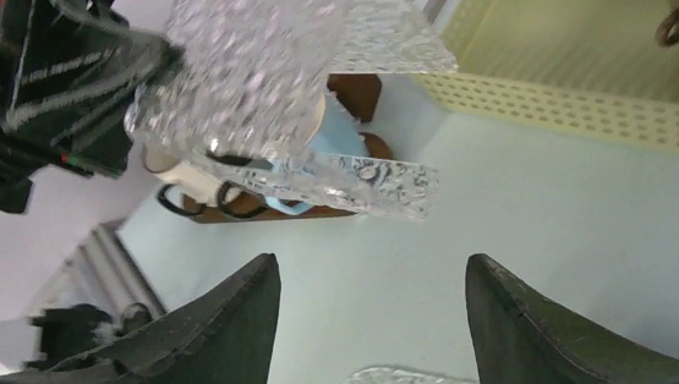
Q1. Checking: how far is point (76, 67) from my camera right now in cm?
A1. 25.0

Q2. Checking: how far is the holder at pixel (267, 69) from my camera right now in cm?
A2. 19.3

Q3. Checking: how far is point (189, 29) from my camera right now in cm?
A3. 23.1

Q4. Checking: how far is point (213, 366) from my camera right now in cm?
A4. 8.8

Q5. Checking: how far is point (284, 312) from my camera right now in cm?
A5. 56.5

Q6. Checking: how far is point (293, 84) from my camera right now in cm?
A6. 18.3

